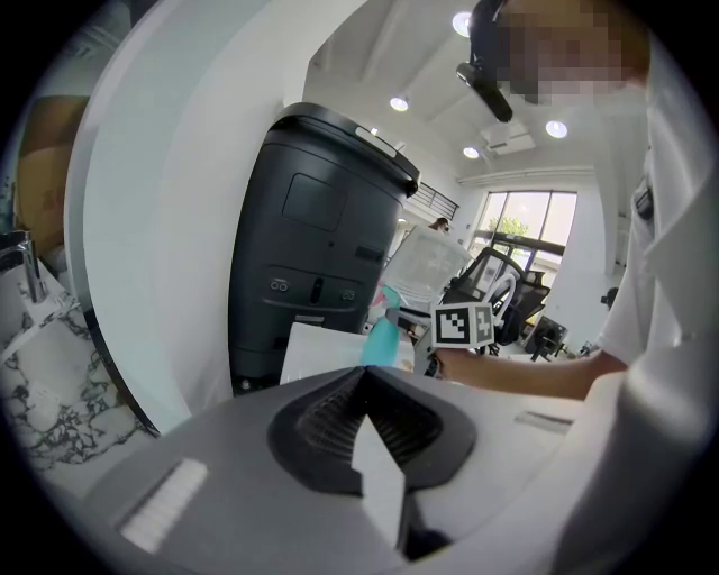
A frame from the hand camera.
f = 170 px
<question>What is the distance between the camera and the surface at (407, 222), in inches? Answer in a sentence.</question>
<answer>The range from the camera to the surface at (407, 222) is 230.6 inches.</answer>
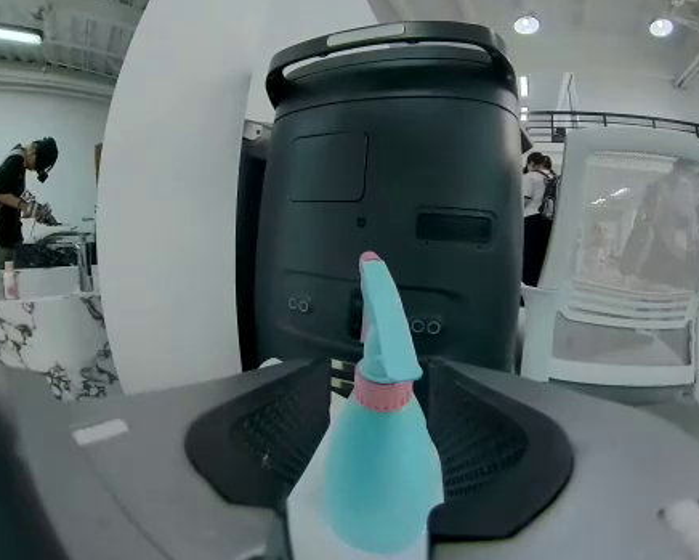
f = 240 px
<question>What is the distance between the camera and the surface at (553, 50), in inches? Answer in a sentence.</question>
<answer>The range from the camera to the surface at (553, 50) is 97.5 inches.</answer>
